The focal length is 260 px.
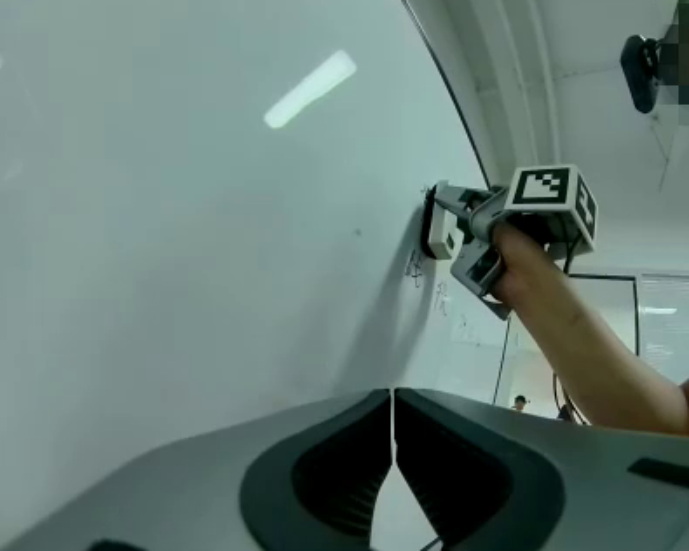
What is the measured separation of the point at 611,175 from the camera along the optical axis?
1656 mm

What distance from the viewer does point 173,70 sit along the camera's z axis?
0.438ft

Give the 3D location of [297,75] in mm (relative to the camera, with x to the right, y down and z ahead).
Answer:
(-47, -175, 199)

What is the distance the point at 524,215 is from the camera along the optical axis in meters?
0.22

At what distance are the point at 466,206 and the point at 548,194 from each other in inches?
3.78

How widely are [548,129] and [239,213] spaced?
270.1cm

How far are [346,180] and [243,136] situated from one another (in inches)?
4.09

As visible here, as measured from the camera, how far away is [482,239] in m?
0.24

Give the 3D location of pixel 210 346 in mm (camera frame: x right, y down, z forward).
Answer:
(-89, 46, 166)

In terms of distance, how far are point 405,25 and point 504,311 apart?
451 mm

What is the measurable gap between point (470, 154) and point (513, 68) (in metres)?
1.69

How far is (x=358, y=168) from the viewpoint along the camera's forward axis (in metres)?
0.26

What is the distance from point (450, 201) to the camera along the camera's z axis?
297 mm

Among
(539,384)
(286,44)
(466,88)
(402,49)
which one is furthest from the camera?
(539,384)

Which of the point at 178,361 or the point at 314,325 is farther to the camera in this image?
the point at 314,325

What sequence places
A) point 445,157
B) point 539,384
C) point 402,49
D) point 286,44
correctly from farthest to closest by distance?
point 539,384, point 445,157, point 402,49, point 286,44

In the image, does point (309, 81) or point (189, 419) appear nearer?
point (189, 419)

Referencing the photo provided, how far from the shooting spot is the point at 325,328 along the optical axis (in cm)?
23.2

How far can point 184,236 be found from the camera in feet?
0.50

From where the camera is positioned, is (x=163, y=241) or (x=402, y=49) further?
(x=402, y=49)

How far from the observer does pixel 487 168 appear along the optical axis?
201.1 cm

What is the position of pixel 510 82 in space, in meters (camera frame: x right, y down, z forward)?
(1.184, -1.445, 1.434)

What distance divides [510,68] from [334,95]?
2.06 metres
